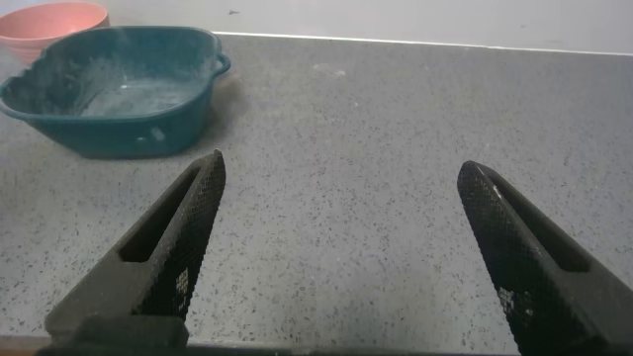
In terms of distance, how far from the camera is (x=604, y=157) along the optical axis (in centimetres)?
38.6

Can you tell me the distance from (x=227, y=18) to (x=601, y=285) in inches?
25.70

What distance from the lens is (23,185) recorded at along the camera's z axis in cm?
33.5

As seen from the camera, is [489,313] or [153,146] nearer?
[489,313]

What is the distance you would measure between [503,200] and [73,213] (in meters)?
0.364

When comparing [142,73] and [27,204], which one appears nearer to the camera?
[27,204]

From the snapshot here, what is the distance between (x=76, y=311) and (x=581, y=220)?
0.404 m

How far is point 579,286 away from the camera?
70 mm

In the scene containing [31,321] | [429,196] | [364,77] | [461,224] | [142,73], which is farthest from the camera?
[364,77]

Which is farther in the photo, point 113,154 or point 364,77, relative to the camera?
point 364,77

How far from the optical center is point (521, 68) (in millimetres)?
546

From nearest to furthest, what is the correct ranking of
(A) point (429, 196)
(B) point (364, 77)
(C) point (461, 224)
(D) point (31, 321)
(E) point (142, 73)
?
(D) point (31, 321), (C) point (461, 224), (A) point (429, 196), (E) point (142, 73), (B) point (364, 77)

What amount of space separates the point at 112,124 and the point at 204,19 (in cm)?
38.0

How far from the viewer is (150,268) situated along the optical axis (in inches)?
2.86

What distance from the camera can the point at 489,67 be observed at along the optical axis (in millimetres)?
543

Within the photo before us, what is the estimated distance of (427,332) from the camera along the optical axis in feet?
0.783

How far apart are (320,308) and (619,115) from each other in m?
0.510

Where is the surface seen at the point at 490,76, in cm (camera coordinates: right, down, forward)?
(28.9, -17.2, 52.3)

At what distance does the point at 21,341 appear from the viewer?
22.8 centimetres

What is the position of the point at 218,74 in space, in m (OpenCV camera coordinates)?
(-0.112, -0.124, 0.372)

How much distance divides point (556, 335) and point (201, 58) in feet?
1.508

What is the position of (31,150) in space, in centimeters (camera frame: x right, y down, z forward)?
(-33.4, -3.6, 37.5)

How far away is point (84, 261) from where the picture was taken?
0.274 metres
